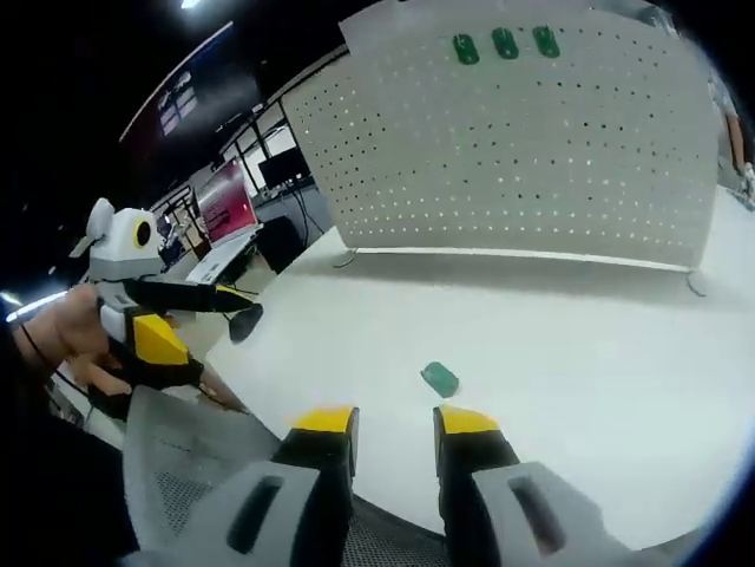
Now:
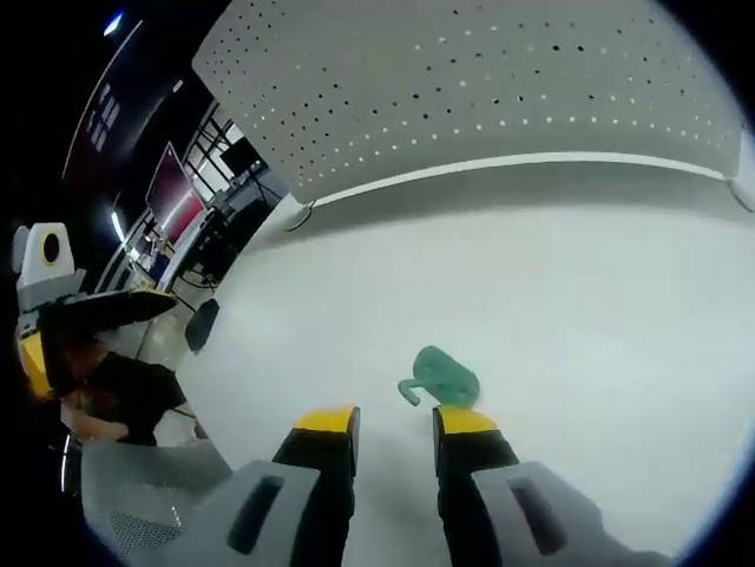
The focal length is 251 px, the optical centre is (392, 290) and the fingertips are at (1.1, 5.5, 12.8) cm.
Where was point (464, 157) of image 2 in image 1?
[482, 245]
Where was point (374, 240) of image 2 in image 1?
[405, 293]
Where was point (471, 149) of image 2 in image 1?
[487, 241]
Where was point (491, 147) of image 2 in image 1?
[502, 242]
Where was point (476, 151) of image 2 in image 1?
[490, 243]
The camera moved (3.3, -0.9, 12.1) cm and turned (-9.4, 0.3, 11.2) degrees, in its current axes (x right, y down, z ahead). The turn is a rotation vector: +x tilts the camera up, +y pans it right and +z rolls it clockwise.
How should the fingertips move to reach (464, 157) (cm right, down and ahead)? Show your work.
Match in image 1: (482, 245)
Lens distortion: too large to triangulate
Estimated depth ≈ 24.7 cm
Right of the camera ≈ 8.1 cm
Down from the camera ≈ -15.0 cm
Offset = (right, down, depth) − fingertips = (8.1, -15.0, 24.7) − (1.1, 5.5, 12.8) = (7.0, -20.5, 11.9) cm
Between the fingers? no
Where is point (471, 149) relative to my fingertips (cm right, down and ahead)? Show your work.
Match in image 1: (487, 241)
Lens distortion: too large to triangulate
Estimated depth ≈ 23.5 cm
Right of the camera ≈ 8.7 cm
Down from the camera ≈ -15.5 cm
Offset = (right, down, depth) − fingertips = (8.7, -15.5, 23.5) − (1.1, 5.5, 12.8) = (7.6, -21.0, 10.7) cm
Between the fingers? no
